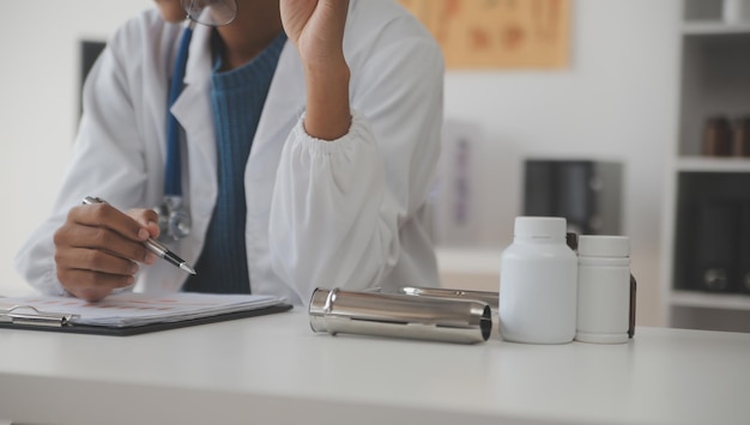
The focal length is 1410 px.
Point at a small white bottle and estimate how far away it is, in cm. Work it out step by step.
Location: (538, 284)
Opposite edges: (537, 342), (540, 217)
Apparent span = sqrt((540 - 537)**2 + (342 - 217)**2) = 125 px
Actual span ~ 11.3 cm
Depth = focal length * actual span / apparent span = 1410 * 11.3 / 125 = 127.5 cm
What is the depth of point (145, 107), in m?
1.875
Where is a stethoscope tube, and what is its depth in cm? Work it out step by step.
Location: (173, 121)
Opposite edges: (170, 195), (188, 25)
Apparent span = sqrt((188 - 170)**2 + (195 - 25)**2) = 171 px
Actual span ~ 22.2 cm
Depth = focal length * actual span / apparent span = 1410 * 22.2 / 171 = 183.1 cm
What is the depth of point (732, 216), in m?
2.542
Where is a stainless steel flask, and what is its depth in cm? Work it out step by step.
Location: (399, 316)
Opposite edges: (308, 309), (490, 323)
Apparent span = sqrt((490 - 308)**2 + (323 - 309)**2) = 183 px
Actual span ~ 16.3 cm
Depth = focal length * actual span / apparent span = 1410 * 16.3 / 183 = 125.6 cm
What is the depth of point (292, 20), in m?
1.569
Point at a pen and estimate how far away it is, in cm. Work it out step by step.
Location: (153, 244)
Opposite edges: (86, 196), (194, 273)
Apparent span = sqrt((194 - 86)**2 + (273 - 196)**2) = 133 px
Actual span ~ 13.7 cm
Depth = focal length * actual span / apparent span = 1410 * 13.7 / 133 = 145.2 cm
